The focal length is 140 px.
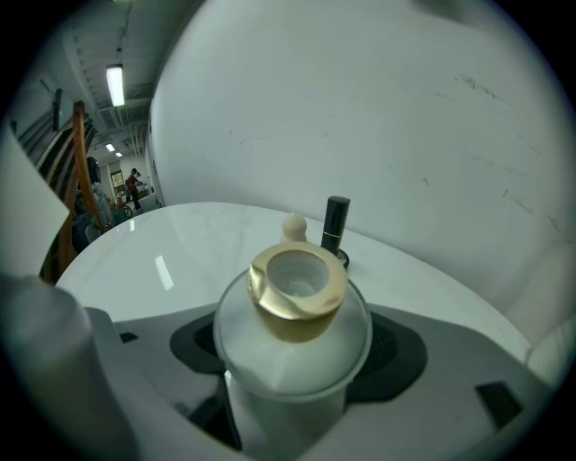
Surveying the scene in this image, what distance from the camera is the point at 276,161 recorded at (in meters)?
0.300

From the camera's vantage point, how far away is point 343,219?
0.122m

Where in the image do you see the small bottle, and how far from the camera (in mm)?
(336, 223), 124 mm

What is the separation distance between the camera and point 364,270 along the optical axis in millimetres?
181

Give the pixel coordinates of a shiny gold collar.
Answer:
(298, 290)

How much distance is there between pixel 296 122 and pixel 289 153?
0.223 ft

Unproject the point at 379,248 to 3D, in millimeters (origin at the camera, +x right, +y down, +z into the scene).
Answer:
(160, 28, 219)

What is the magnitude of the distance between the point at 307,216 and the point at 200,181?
62.9 centimetres

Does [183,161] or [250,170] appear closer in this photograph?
[250,170]

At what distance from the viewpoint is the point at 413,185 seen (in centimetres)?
16.3

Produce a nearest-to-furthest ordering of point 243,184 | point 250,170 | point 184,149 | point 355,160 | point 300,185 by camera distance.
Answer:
point 355,160, point 300,185, point 250,170, point 243,184, point 184,149

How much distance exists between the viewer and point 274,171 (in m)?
0.317

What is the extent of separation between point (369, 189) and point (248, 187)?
13.00 inches

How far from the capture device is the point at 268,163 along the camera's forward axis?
31.7 centimetres

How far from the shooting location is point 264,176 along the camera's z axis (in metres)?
0.341

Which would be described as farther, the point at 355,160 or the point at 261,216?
the point at 261,216

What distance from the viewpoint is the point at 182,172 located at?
0.748m

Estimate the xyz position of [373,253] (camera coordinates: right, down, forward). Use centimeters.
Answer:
(14.0, 3.6, 20.9)

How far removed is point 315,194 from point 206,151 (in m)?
0.531
